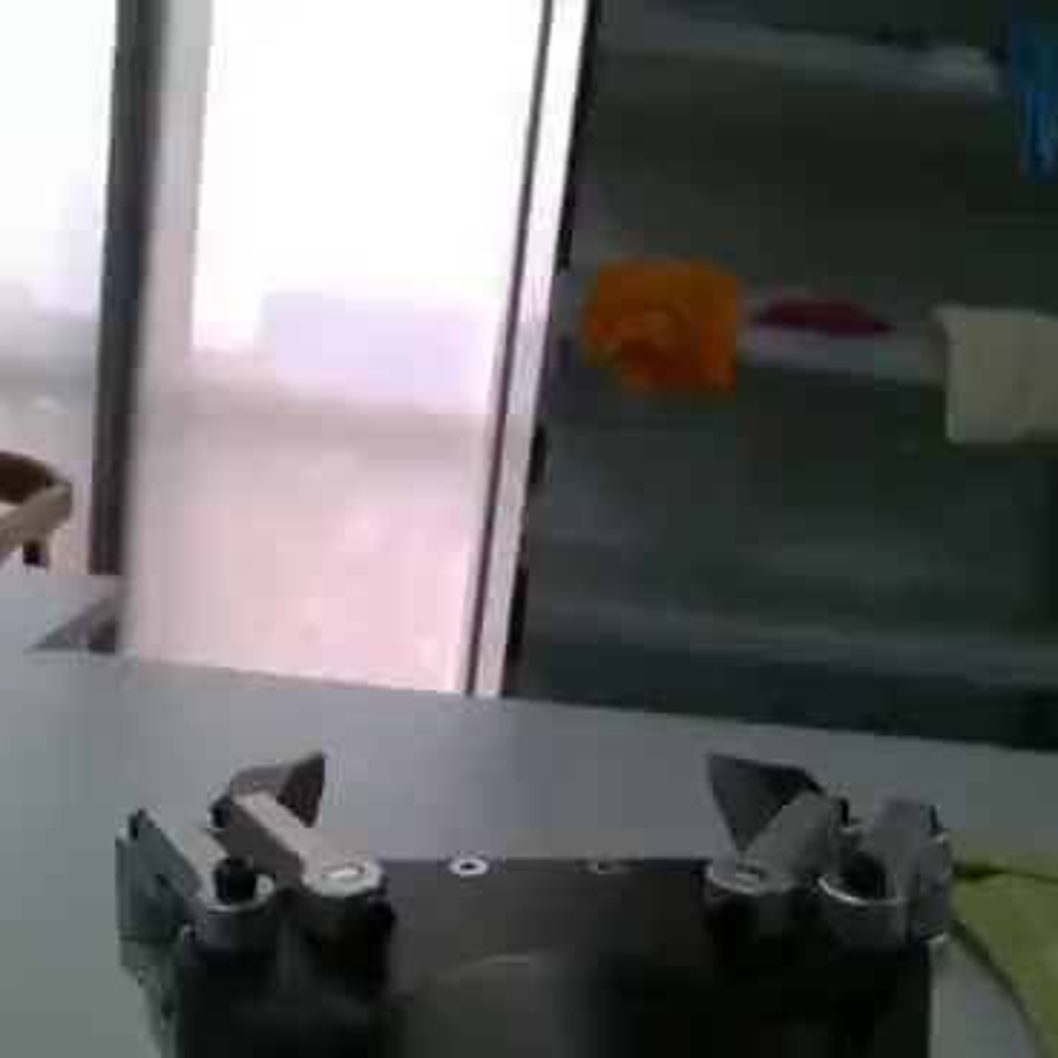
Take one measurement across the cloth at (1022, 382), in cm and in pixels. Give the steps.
Actual size ≈ 15.7 cm
Endpoints: (1022, 311), (1022, 441)
Apparent size = 441 − 311 = 130 px
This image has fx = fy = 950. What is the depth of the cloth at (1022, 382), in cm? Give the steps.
Distance from the camera = focal length × actual size / apparent size = 950 × 15.7 / 130 = 114.7 cm
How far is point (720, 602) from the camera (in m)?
1.292
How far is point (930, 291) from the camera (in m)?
1.516
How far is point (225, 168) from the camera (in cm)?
166.6
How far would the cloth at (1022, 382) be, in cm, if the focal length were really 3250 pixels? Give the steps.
Distance from the camera = focal length × actual size / apparent size = 3250 × 15.7 / 130 = 392.5 cm
